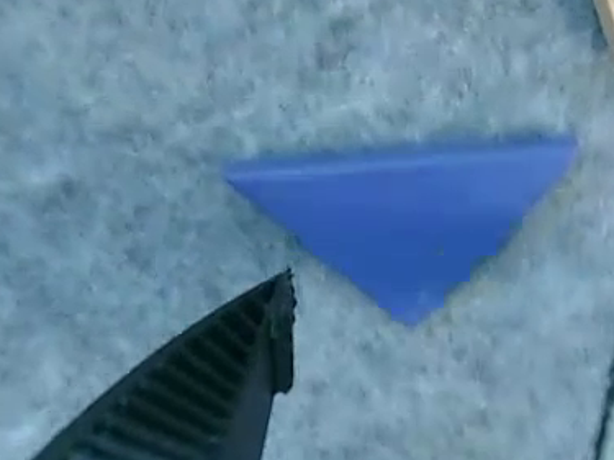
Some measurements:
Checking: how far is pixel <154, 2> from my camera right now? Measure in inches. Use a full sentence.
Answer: Along the camera's viewing axis, pixel <154, 2> is 5.4 inches out.
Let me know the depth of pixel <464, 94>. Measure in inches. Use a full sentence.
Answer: Pixel <464, 94> is at a depth of 5.4 inches.
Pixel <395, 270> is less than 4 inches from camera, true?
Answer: No
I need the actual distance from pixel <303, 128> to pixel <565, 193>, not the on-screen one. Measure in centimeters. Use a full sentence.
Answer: The vector from pixel <303, 128> to pixel <565, 193> has a length of 5.2 centimeters.
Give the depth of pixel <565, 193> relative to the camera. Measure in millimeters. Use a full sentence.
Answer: The camera is separated from pixel <565, 193> by 140 millimeters.
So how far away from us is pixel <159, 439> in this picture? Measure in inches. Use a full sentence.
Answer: Pixel <159, 439> is at a depth of 3.6 inches.
